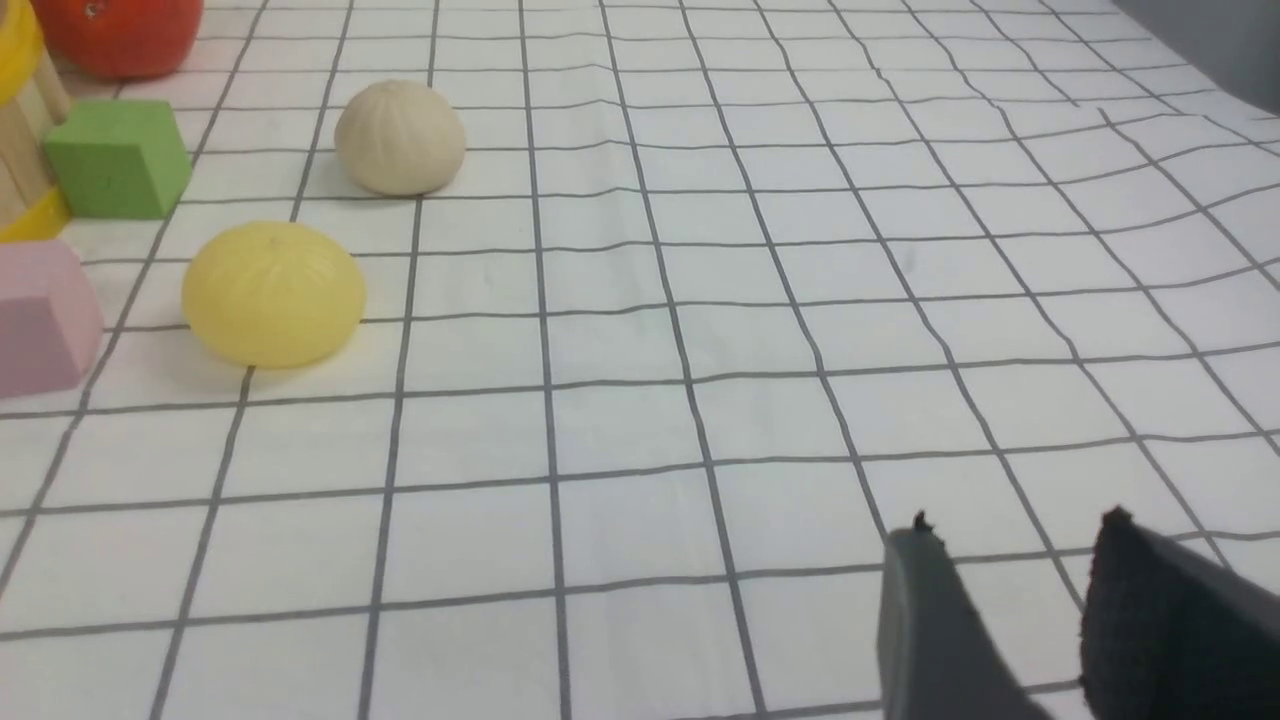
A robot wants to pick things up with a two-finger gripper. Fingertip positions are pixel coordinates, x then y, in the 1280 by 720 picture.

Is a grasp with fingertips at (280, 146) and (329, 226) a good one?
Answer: No

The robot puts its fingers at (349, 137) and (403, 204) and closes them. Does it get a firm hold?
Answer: Yes

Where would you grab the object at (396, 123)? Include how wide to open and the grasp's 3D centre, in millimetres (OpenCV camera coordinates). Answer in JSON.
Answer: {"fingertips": [[318, 182], [482, 139]], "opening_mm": 72, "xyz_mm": [-107, -91, 383]}

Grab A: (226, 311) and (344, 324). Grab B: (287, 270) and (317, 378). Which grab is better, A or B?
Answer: B

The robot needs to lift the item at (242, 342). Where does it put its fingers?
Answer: [[155, 304], [416, 330]]

